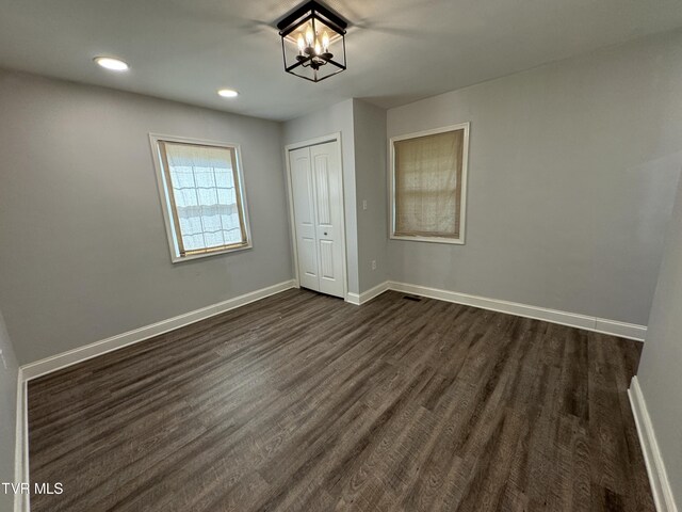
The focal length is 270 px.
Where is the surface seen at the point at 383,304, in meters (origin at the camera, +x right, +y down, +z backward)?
(0.54, 0.62, -3.42)

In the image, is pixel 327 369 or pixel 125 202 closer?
pixel 327 369

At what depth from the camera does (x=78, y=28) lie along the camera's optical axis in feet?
5.24

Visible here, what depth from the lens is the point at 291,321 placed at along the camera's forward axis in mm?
3080

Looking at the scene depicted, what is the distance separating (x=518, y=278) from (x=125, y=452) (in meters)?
3.56

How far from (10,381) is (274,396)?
1.71 metres

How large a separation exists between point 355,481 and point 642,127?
3.28 meters

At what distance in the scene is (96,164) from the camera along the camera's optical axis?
7.93ft

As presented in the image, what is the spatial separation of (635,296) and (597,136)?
1430 millimetres

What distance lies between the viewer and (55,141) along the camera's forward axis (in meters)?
2.22

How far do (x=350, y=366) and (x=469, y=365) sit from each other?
3.16 feet

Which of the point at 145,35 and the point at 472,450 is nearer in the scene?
the point at 472,450

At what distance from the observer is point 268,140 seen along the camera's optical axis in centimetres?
370

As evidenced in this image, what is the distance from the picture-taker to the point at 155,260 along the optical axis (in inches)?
111

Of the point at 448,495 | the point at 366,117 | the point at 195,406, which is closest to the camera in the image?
the point at 448,495

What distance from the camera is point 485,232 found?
3020 mm

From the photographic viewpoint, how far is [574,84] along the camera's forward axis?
233cm

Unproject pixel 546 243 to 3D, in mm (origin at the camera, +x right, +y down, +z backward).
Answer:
(2060, -123, -2676)

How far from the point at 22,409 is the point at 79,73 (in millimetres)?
2529

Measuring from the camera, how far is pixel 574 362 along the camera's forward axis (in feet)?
6.96

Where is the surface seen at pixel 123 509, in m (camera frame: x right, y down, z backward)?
(-1.02, 1.18, -1.25)

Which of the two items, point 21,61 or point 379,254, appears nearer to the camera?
point 21,61

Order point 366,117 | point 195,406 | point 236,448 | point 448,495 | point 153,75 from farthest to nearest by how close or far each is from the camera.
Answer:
point 366,117 > point 153,75 > point 195,406 > point 236,448 > point 448,495
